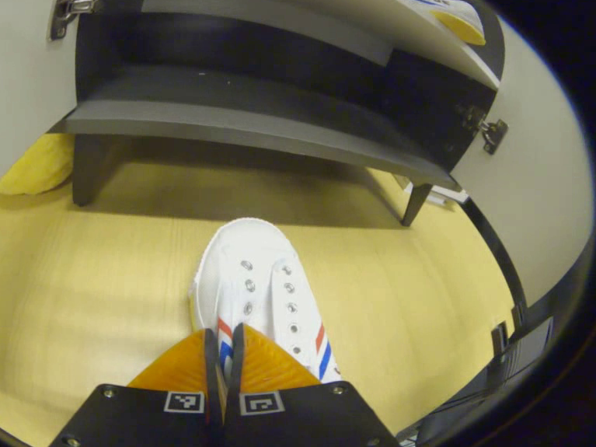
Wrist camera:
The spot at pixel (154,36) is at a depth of 26.7 cm.
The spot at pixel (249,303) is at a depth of 15.5 cm.
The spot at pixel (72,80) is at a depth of 9.9 cm.
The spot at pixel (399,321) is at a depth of 28.6 cm.
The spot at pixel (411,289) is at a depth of 33.3 cm.
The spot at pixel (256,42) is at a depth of 35.8 cm.
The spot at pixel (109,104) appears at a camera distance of 14.6 cm.
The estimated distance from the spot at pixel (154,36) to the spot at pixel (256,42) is 19.6 cm.
